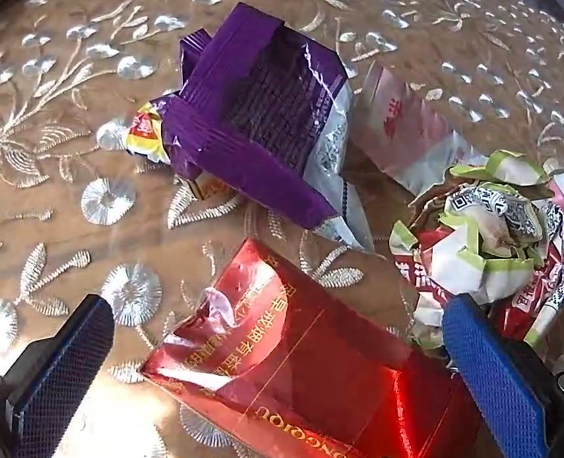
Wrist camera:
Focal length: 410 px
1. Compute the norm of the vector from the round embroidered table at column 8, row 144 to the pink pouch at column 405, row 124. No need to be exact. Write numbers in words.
Twenty centimetres
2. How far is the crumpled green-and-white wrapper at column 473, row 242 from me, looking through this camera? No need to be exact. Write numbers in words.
Eleven centimetres
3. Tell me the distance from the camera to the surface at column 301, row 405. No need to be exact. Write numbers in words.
Nine centimetres
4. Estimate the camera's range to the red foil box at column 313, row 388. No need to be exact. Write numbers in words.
Ten centimetres
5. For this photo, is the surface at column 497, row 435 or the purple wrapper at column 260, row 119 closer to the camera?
The surface at column 497, row 435
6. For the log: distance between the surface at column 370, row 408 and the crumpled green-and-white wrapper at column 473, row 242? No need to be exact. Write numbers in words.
Six centimetres
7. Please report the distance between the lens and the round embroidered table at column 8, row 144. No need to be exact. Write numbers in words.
Seventeen centimetres
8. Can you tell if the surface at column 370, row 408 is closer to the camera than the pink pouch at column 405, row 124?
Yes
